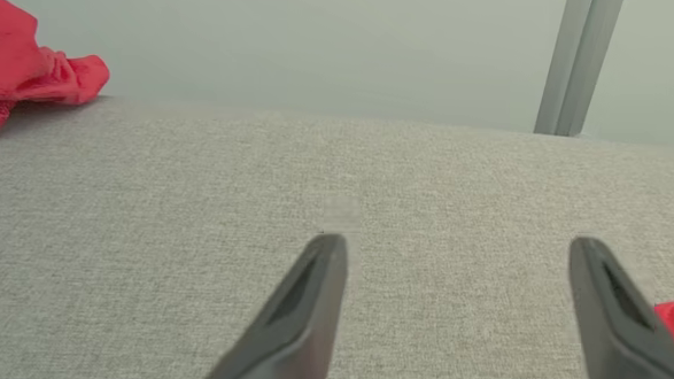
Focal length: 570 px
- Which is closer: point [565, 85], point [650, 371]?
- point [650, 371]
- Depth reading at point [129, 173], in cm?
- 34.3 centimeters
- Guess how far point [44, 84] is from the lens. Give it in cm.
- 39.7 centimeters
- what depth is point [416, 213] at
Give it in cm.
- 31.7 centimeters
- Compare the depth of point [605, 271] and point [425, 317]; which is closer to the camera?
- point [605, 271]
- Let me check the distance from point [425, 317] to point [565, 85]. Give it in cm.
- 58.3 centimeters
